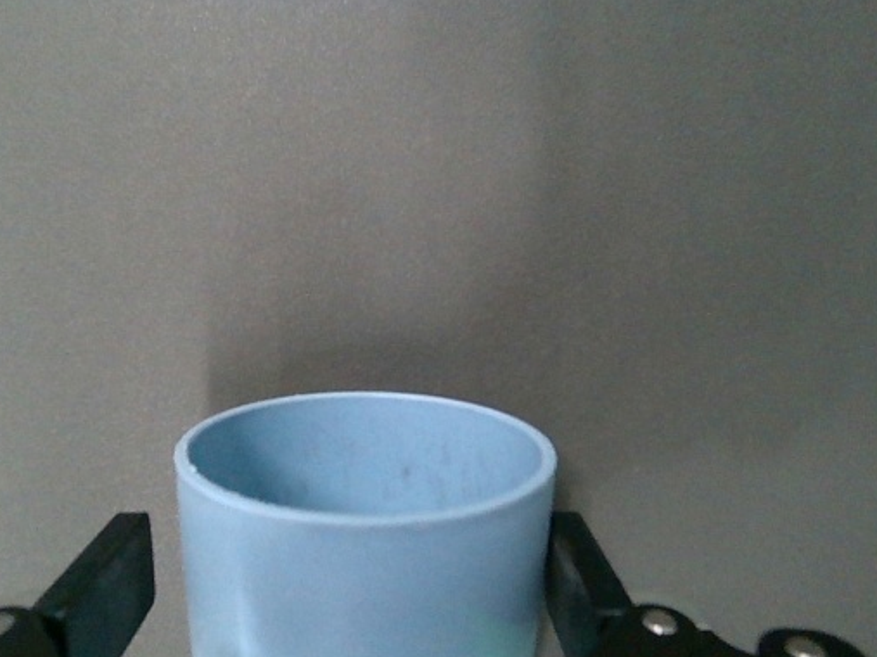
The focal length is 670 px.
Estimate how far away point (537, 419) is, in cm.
17.5
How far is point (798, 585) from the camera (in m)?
0.170
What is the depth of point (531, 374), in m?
0.174
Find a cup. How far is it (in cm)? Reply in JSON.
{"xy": [365, 529], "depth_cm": 10.9}
